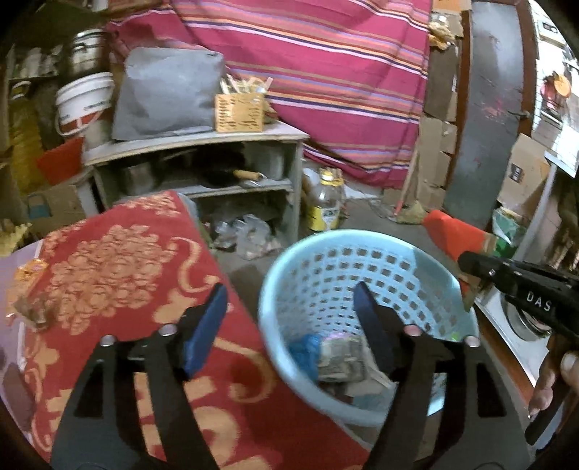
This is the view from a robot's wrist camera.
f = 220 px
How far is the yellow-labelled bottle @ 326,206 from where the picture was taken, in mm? Its depth is about 1058 mm.
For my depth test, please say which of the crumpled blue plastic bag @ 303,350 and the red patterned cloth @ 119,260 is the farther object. My answer is the crumpled blue plastic bag.
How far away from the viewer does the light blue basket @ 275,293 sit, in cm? That's 20.3 cm.
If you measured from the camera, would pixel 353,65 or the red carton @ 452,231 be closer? Closer: the red carton @ 452,231
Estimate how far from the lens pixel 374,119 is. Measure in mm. The camera is 1085 mm from pixel 374,119.
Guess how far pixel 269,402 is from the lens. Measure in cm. It's 13.2 cm away.
